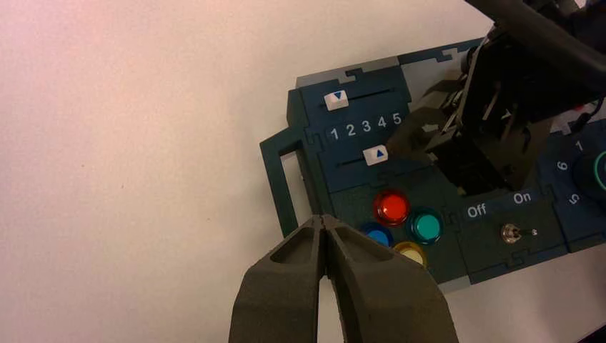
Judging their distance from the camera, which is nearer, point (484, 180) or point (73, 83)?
point (484, 180)

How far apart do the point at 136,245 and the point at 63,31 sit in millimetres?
268

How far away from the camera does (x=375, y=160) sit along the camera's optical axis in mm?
271

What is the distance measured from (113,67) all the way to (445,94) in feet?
1.175

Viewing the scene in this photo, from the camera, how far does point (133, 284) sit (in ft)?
1.066

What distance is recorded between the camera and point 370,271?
86 millimetres

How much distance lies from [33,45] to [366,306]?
0.467m

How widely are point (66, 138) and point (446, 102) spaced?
384 millimetres

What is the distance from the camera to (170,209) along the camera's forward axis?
13.36 inches

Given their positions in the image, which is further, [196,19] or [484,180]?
[196,19]

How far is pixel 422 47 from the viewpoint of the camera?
1.289 feet

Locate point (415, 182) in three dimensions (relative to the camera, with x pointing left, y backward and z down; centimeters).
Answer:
(-10.2, -27.7, 0.9)

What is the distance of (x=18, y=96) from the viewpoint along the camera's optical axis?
345mm

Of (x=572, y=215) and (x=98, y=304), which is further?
(x=98, y=304)

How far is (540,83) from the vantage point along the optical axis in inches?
6.32

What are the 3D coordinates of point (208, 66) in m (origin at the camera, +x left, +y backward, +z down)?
(0.111, -0.367, -0.126)

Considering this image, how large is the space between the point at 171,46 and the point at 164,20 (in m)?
0.036

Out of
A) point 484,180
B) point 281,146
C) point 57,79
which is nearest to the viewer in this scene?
point 484,180

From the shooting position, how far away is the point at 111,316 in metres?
0.318

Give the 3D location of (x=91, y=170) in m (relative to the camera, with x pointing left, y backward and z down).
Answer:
(0.232, -0.339, -0.003)

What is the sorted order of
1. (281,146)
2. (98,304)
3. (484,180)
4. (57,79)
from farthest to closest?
(57,79), (98,304), (281,146), (484,180)

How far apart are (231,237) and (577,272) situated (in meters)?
0.407

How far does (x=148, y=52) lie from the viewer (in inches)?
14.35
